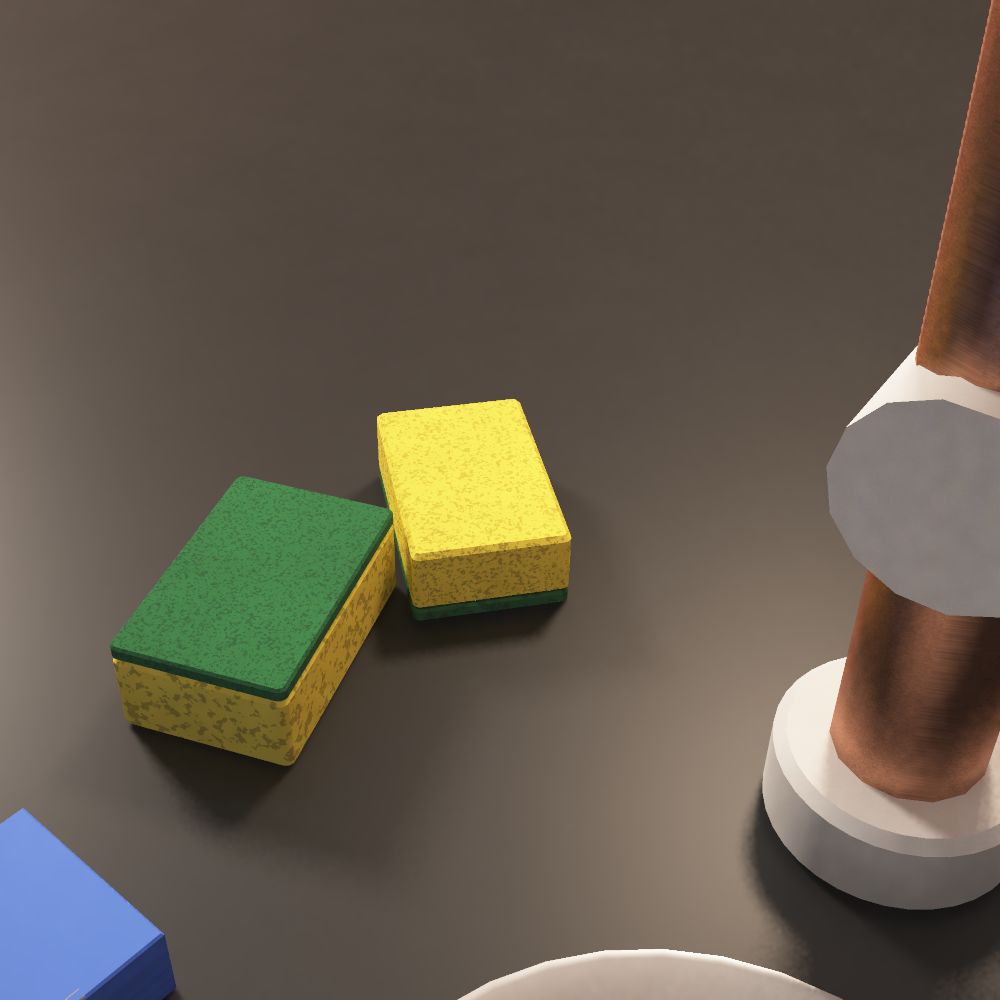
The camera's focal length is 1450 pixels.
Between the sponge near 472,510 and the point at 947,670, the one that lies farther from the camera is the sponge near 472,510.
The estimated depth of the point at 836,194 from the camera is 85.3 centimeters.
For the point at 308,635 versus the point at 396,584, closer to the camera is the point at 308,635.
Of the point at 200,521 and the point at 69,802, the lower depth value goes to the point at 69,802.
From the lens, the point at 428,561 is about 54.8 centimeters away.
